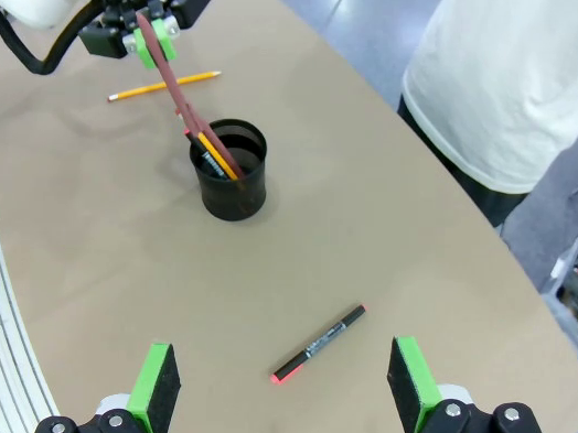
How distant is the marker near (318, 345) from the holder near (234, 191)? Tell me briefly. Just about 19.2 centimeters.
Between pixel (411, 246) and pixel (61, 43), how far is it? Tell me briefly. Around 49.0 centimeters, point to point.
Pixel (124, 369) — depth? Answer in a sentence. It's 40.3 centimeters away.
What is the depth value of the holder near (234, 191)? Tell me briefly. About 43.2 centimeters.
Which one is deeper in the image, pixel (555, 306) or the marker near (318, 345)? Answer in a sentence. The farther one is pixel (555, 306).
